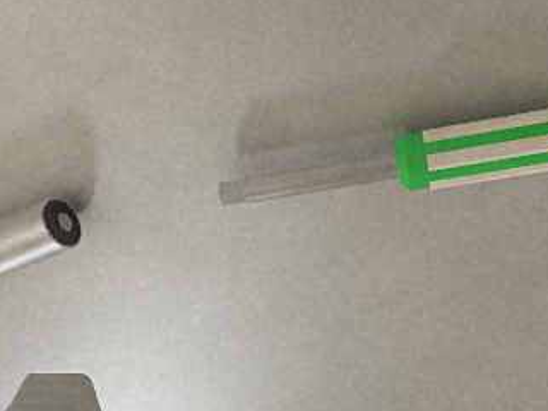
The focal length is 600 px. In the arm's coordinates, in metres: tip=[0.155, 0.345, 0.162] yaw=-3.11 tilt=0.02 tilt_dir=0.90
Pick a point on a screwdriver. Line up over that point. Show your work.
Screwdriver: pixel (444, 156)
Spot straight below the gripper: (365, 106)
Gap right in the picture ≈ 0.026 m
Gap up in the picture ≈ -0.009 m
Picture right, in the arm's axes = (cos(yaw), sin(yaw)) = (cos(-3.11), sin(-3.11)) = (-1.000, -0.032)
Picture up, in the arm's axes = (-sin(yaw), cos(yaw)) = (0.032, -1.000)
Move = gap right · picture right + gap up · picture up = 0.026 · (-1.000, -0.032) + (-0.009) · (0.032, -1.000) = (-0.026, 0.008) m
New position = tip + move = (0.155, 0.345) + (-0.026, 0.008) = (0.129, 0.353) m
Distance to move = √((-0.026)² + 0.008²) = 0.027 m
Already lined up (within 0.02 m)? 0.027 ≥ 0.02, so no
